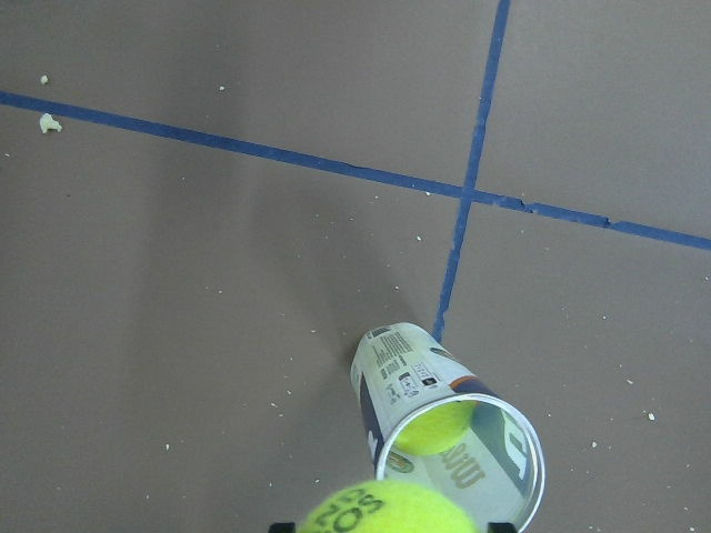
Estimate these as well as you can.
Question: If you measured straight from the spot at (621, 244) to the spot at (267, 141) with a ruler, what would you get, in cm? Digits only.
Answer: 31.4

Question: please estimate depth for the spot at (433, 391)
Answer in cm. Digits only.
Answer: 24.1

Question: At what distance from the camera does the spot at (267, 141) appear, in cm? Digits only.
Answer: 41.8

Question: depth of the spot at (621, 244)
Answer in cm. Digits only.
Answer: 44.6

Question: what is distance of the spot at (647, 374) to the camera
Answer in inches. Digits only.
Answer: 18.0

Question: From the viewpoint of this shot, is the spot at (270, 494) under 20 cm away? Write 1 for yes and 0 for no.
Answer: 0

